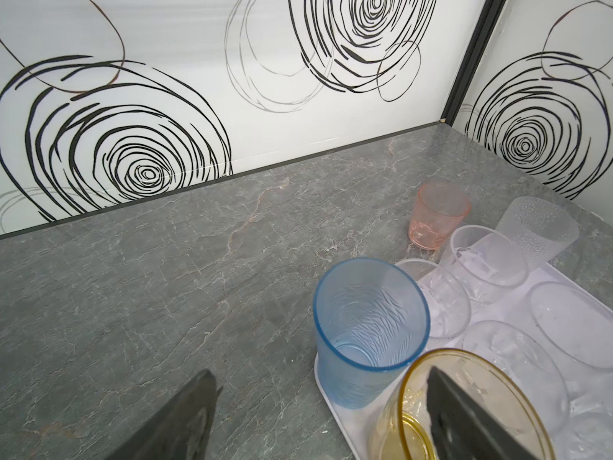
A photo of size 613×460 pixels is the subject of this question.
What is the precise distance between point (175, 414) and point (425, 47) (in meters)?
0.725

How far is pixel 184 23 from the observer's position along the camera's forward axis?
38.6cm

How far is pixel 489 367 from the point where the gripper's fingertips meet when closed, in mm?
128

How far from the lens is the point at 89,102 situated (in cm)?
39.7

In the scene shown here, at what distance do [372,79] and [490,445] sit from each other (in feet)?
2.069

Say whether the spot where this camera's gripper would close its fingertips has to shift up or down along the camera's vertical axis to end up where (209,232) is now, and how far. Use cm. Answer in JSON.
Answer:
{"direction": "up", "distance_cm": 4.8}

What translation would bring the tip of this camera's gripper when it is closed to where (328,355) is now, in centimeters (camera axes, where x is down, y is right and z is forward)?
(2.7, 1.0, 7.9)

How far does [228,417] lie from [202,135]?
0.422 metres

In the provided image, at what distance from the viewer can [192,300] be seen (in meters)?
0.342

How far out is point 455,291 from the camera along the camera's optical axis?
0.837ft

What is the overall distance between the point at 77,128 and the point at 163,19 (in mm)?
196

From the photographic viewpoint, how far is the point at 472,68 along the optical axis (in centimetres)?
63.2

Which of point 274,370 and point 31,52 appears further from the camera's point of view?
point 31,52

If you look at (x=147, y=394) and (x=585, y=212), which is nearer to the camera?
(x=147, y=394)

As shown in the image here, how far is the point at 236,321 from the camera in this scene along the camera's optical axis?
0.323 m

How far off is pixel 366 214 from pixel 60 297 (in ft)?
1.448

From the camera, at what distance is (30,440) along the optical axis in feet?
0.819

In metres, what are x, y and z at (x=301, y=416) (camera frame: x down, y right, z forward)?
(0.177, -0.004, 0.259)

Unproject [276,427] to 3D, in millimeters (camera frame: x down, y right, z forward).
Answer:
(182, -29, 253)

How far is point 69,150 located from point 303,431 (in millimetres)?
496

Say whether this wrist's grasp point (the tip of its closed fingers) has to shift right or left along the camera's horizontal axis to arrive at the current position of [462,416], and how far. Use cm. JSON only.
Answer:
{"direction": "right", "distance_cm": 3.8}

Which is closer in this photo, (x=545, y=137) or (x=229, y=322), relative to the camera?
(x=229, y=322)

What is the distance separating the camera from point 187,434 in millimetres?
77

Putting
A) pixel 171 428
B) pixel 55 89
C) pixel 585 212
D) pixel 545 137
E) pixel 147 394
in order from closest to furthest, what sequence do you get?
pixel 171 428 < pixel 147 394 < pixel 55 89 < pixel 585 212 < pixel 545 137

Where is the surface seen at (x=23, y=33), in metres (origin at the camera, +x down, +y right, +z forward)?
(-0.220, -0.337, 0.334)

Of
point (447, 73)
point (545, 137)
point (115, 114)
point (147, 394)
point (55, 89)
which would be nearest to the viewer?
point (147, 394)

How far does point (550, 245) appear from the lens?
11.32 inches
